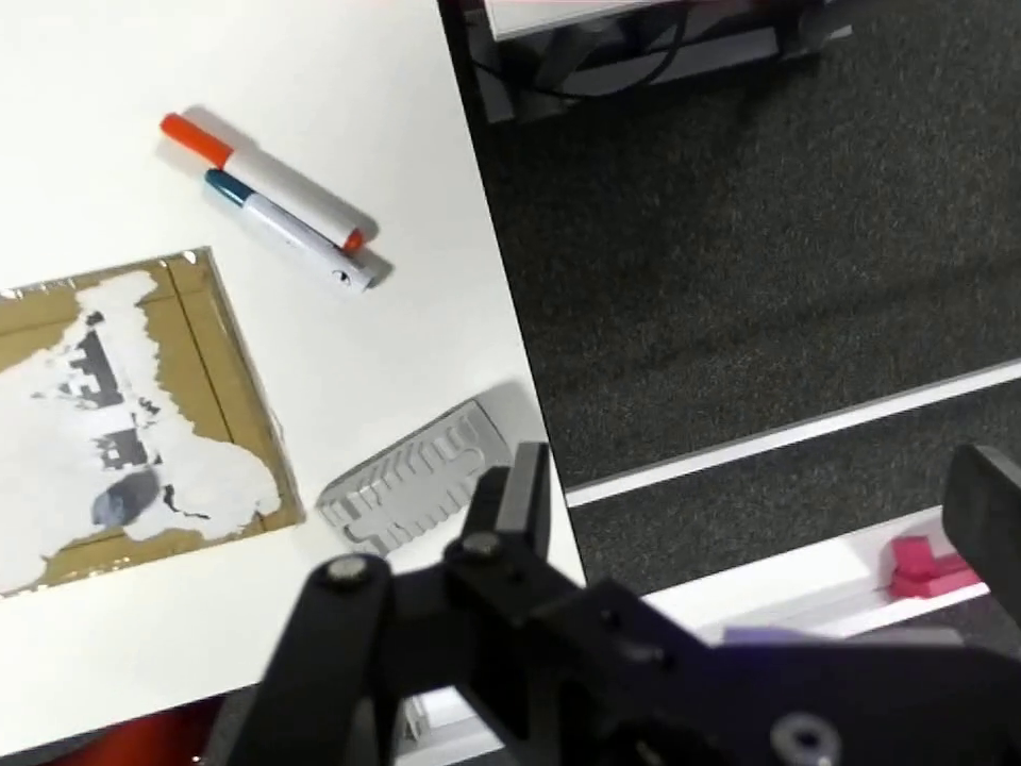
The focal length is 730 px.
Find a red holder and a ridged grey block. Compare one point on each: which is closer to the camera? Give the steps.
Red holder: at (929, 570), depth ≈ 69.5 cm
Ridged grey block: at (419, 479), depth ≈ 50.5 cm
Compare the depths: 50.5 < 69.5
Closer: ridged grey block
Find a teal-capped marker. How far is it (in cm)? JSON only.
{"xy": [304, 236], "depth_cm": 49.3}
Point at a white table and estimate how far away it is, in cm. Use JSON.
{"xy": [394, 351], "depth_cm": 53.6}
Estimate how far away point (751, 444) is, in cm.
120.3
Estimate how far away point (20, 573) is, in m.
0.531
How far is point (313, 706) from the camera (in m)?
0.081
